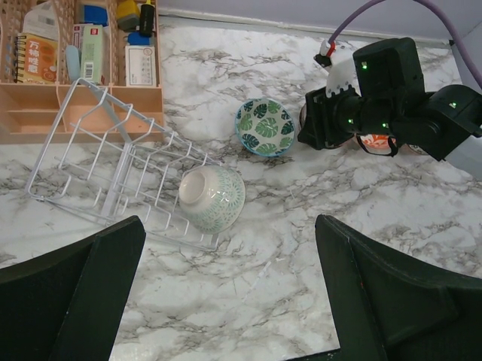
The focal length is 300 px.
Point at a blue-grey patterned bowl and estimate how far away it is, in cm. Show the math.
Pixel: (263, 123)
Edge pixels: (265, 98), (265, 156)
Size in pixels = 156 - 98 = 58 px
Physical size ≈ 11.5 cm
Distance = focal length * physical size / size in pixels = 300 * 11.5 / 58 = 59.5 cm
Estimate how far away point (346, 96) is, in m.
0.464
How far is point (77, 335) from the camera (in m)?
0.092
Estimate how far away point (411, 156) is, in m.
0.713
